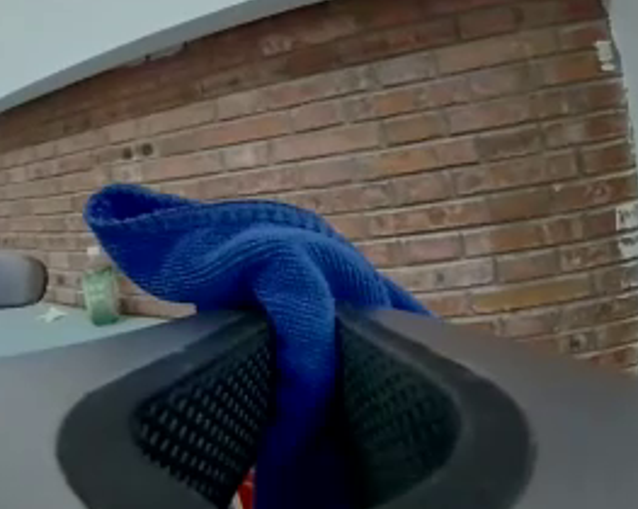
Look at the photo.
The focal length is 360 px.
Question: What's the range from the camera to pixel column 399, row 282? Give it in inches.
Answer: 30.5

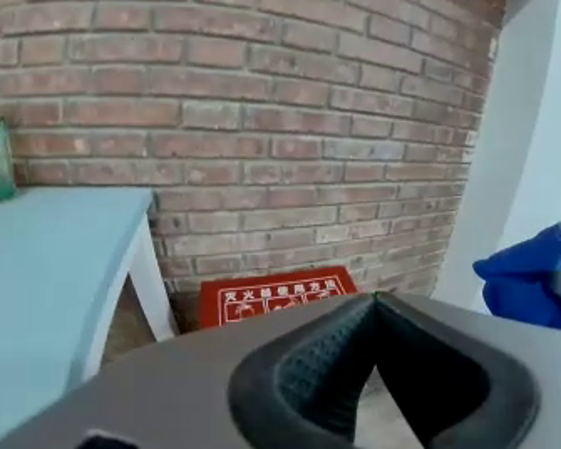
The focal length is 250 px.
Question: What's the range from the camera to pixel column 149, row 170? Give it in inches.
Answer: 21.2

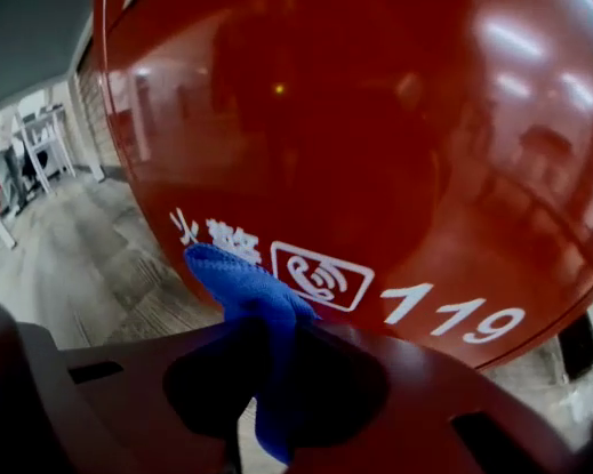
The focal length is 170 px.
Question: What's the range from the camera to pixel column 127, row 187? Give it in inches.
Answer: 21.5

